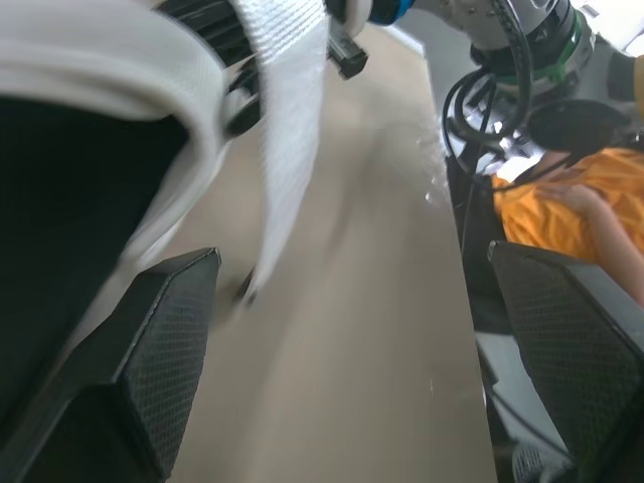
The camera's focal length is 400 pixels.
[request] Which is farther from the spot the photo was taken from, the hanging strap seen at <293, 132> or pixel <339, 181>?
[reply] That's pixel <339, 181>.
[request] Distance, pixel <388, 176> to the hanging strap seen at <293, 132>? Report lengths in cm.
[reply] They're about 18 centimeters apart.
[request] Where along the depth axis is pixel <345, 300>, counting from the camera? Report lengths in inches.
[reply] 7 inches from the camera.
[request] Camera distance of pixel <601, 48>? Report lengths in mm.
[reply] 276 millimeters or so.
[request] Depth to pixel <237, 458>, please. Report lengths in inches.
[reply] The depth is 5 inches.
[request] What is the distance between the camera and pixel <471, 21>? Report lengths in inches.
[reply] The camera is 10 inches from pixel <471, 21>.
